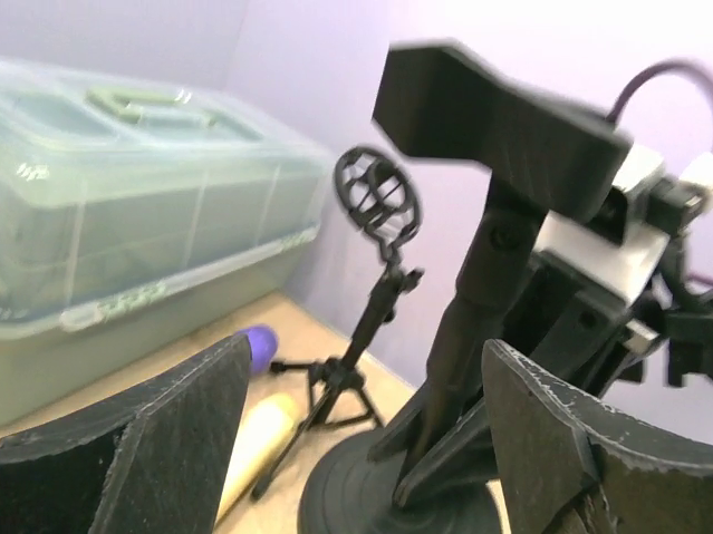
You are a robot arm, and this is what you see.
Which way do you shift the gripper sideways to widen the gap between it and the black hub at pixel (x=352, y=484)?
right
With the tripod mic holder at pixel (x=377, y=196) as the destination, does the black hub at pixel (x=352, y=484) travel closer to the camera or farther from the camera?
farther
In the image, should the tripod mic holder at pixel (x=377, y=196) move up or down to reach the black hub at pixel (x=352, y=484)?
down
